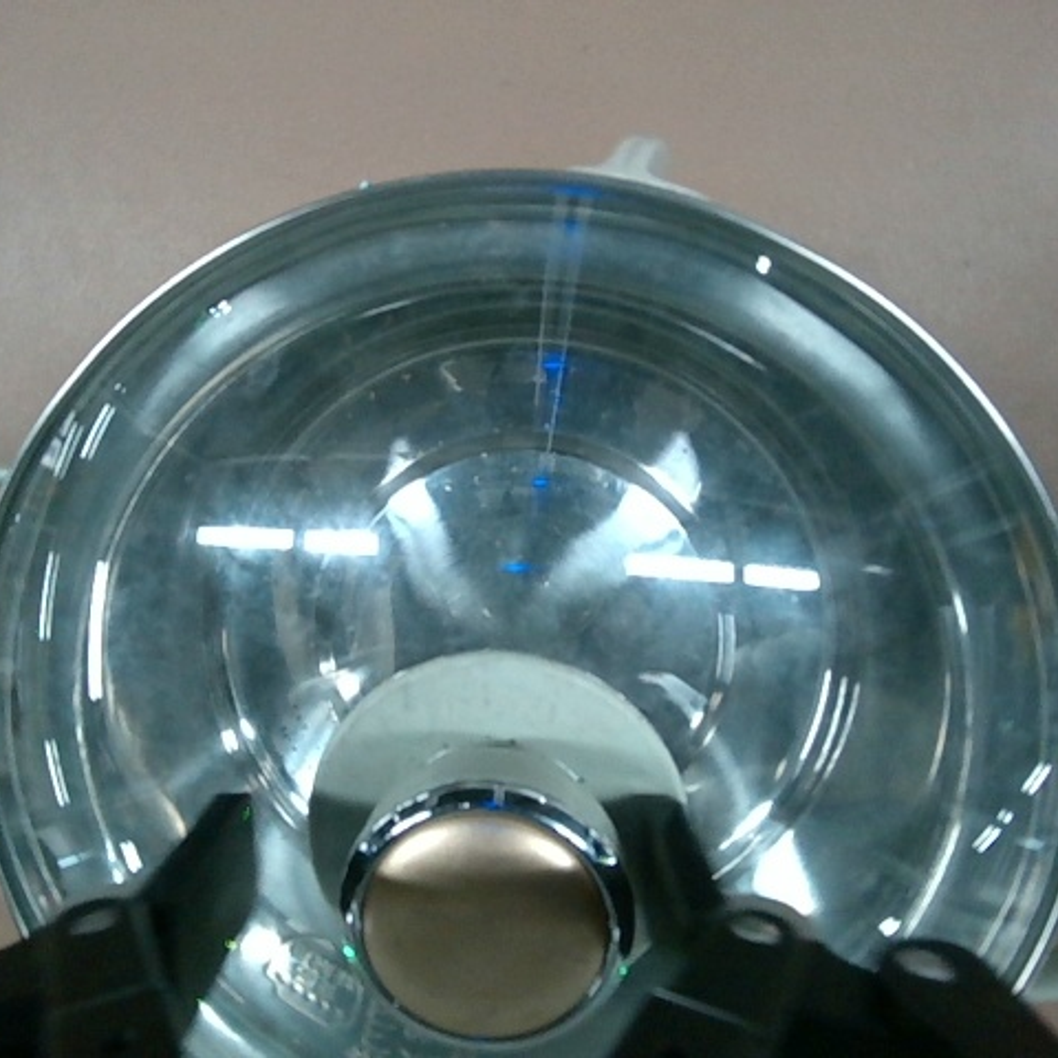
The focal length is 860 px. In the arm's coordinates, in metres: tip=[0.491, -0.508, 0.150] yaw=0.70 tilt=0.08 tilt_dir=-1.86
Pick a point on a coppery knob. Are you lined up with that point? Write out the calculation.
Coppery knob: at (486, 920)
Where the gripper would land: (449, 861)
Error right in the image ≈ 0.011 m
Error up in the image ≈ 0.010 m (as if seen from straight overhead; perspective puts the point's pixel below the landing spot)
Image right, in the arm's axes = (cos(yaw), sin(yaw)) = (cos(0.70), sin(0.70)) = (0.765, 0.644)
Image up, in the arm's axes = (-sin(yaw), cos(yaw)) = (-0.644, 0.765)
Move = error right * image right + error up * image up = 0.011 * (0.765, 0.644) + 0.010 * (-0.644, 0.765) = (0.002, 0.015) m
New position = tip + move = (0.491, -0.508) + (0.002, 0.015) = (0.493, -0.493) m
Length of the move = sqrt(0.002^2 + 0.015^2) = 0.015 m
Lined up (within 0.02 m)? 0.015 < 0.02, so yes
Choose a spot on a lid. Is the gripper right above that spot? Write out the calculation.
Lid: at (519, 530)
Where the gripper would land: (449, 861)
Error right in the image ≈ 0.013 m
Error up in the image ≈ 0.059 m
Image right, in the arm's axes = (cos(yaw), sin(yaw)) = (cos(0.70), sin(0.70)) = (0.765, 0.644)
Image up, in the arm's axes = (-sin(yaw), cos(yaw)) = (-0.644, 0.765)
Move = error right * image right + error up * image up = 0.013 * (0.765, 0.644) + 0.059 * (-0.644, 0.765) = (-0.028, 0.054) m
New position = tip + move = (0.491, -0.508) + (-0.028, 0.054) = (0.463, -0.454) m
Length of the move = sqrt((-0.028)^2 + 0.054^2) = 0.061 m
Lined up (within 0.02 m)? 0.061 >= 0.02, so no
